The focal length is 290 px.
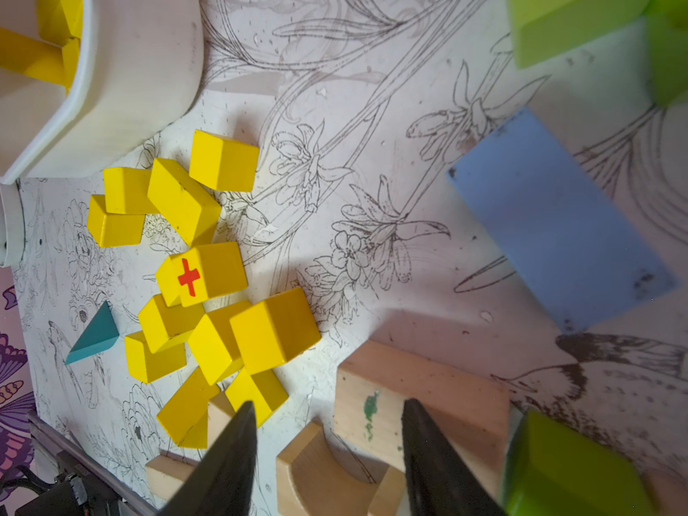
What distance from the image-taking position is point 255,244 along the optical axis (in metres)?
0.174

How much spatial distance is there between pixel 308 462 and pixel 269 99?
17.9 centimetres

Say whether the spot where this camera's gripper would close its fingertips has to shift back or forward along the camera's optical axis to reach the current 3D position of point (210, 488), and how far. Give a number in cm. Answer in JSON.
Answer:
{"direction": "back", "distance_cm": 3.4}

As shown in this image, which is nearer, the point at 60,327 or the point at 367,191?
the point at 367,191

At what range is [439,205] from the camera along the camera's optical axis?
119mm

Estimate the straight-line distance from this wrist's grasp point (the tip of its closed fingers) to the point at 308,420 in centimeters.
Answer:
8.5

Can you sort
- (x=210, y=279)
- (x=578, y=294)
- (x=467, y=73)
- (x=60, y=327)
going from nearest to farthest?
(x=578, y=294)
(x=467, y=73)
(x=210, y=279)
(x=60, y=327)

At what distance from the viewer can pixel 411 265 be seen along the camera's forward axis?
12.8 cm

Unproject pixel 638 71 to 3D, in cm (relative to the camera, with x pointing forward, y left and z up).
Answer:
(8.8, -8.5, 5.0)

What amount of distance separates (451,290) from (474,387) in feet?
0.113

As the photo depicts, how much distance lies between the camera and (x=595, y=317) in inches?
3.44

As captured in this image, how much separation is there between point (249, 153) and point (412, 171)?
0.091 metres

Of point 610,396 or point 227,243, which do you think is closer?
point 610,396

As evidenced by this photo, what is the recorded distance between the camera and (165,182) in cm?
18.8

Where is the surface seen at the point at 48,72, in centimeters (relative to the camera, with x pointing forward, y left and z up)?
(24.2, 26.5, 15.5)

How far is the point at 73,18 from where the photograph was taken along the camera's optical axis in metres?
0.163

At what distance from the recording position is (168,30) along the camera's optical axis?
0.146 m

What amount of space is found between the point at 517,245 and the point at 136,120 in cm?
21.4

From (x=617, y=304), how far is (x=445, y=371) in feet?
0.190

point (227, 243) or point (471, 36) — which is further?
point (227, 243)

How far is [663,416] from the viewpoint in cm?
9.5

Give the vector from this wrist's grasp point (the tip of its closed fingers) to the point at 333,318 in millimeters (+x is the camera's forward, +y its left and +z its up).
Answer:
(56, 1, 20)

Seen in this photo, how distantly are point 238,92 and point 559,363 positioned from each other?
19.5 centimetres

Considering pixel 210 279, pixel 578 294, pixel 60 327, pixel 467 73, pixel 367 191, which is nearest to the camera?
pixel 578 294

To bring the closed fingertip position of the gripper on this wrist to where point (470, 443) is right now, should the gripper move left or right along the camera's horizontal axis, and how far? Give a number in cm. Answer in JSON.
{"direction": "right", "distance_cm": 4.4}

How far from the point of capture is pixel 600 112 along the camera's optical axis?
0.093 meters

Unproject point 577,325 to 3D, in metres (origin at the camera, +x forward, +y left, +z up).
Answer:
(0.090, -0.068, -0.018)
